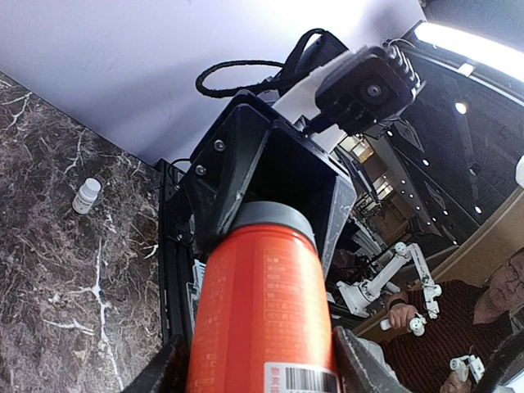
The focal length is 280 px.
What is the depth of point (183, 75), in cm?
65.6
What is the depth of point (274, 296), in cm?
8.5
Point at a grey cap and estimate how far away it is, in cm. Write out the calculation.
Position in the image: (263, 212)
Edge pixels: (238, 212), (311, 229)
Span in pixels = sqrt((311 - 238)**2 + (229 - 212)**2) = 75 px
True span ~ 3.5 cm
Distance from the camera = focal length * true span / span in pixels = 280 * 3.5 / 75 = 13.1 cm
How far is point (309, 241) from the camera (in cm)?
12.0
